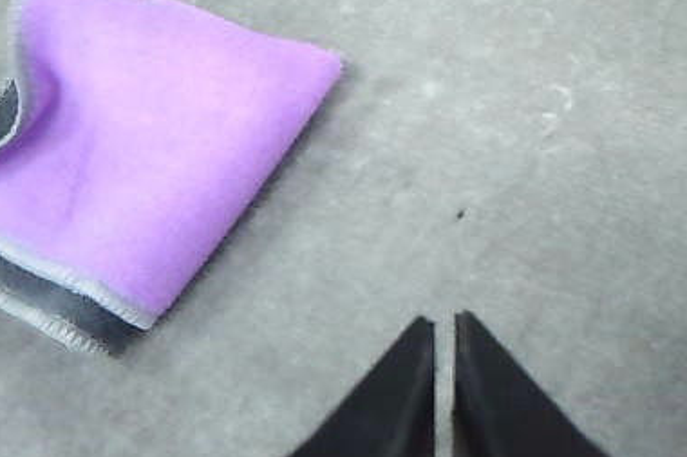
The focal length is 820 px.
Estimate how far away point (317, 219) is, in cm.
29.1
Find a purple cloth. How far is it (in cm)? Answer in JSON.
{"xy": [156, 114], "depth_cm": 31.7}
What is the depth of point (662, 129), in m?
0.28
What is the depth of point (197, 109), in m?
0.31
